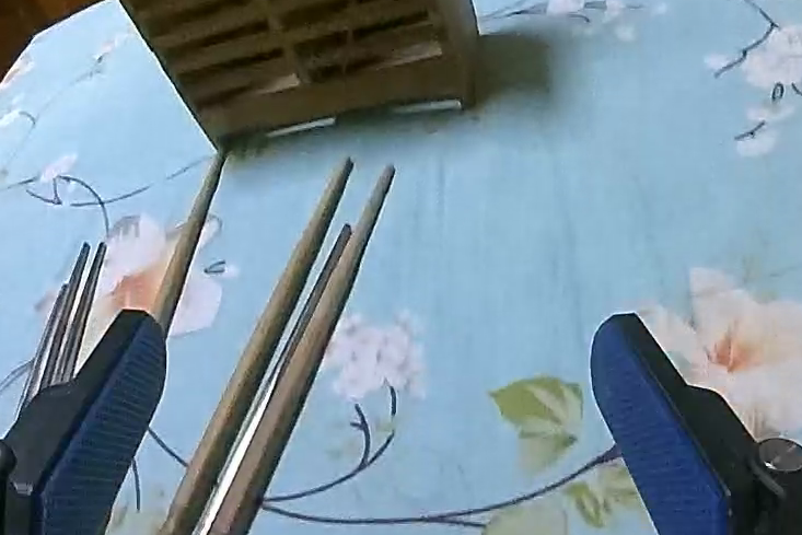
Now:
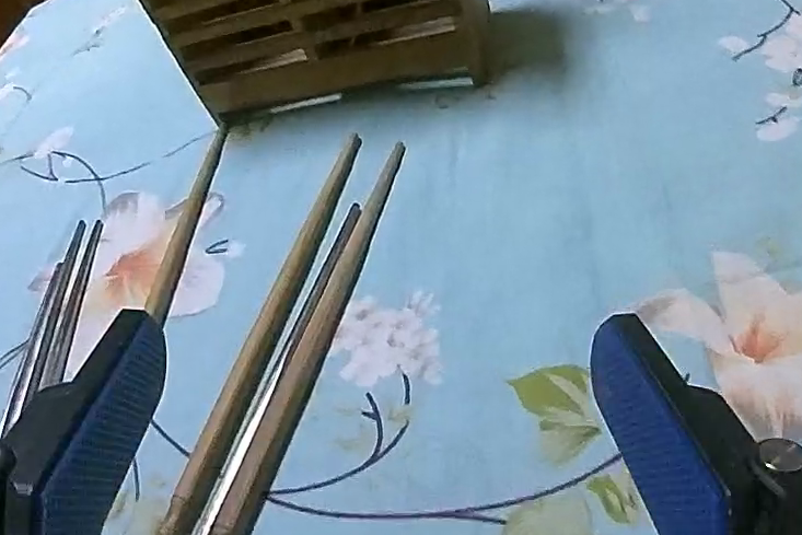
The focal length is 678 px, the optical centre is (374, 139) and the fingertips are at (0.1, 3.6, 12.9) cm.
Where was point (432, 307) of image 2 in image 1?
[420, 324]
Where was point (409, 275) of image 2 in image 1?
[398, 292]
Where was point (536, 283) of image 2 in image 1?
[520, 299]
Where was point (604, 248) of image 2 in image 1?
[587, 265]
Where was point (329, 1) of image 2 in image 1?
[321, 28]
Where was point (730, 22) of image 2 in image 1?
[713, 39]
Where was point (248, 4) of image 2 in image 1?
[243, 33]
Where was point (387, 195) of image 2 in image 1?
[377, 215]
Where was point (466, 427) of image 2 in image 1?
[450, 436]
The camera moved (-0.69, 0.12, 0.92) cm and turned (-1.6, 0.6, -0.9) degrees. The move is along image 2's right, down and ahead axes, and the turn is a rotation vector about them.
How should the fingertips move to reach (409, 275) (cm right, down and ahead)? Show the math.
Same point in image 1: (398, 292)
Lens distortion: too large to triangulate
Estimated depth ≈ 22.2 cm
Right of the camera = (x - centre x) × depth / focal length = (409 - 374) × 22.2 / 678 = 1.1 cm
Down from the camera = (y - centre y) × depth / focal length = (275 - 139) × 22.2 / 678 = 4.5 cm
Offset = (right, down, depth) - fingertips = (1.1, 4.5, 22.2) - (0.1, 3.6, 12.9) = (1.0, 0.9, 9.3) cm
Between the fingers? no
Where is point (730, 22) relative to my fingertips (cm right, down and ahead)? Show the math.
Same point in image 1: (713, 39)
Lens distortion: too large to triangulate
Estimated depth ≈ 25.9 cm
Right of the camera ≈ 15.3 cm
Down from the camera ≈ -5.0 cm
Offset = (right, down, depth) - fingertips = (15.3, -5.0, 25.9) - (0.1, 3.6, 12.9) = (15.2, -8.6, 13.0) cm
Between the fingers? no
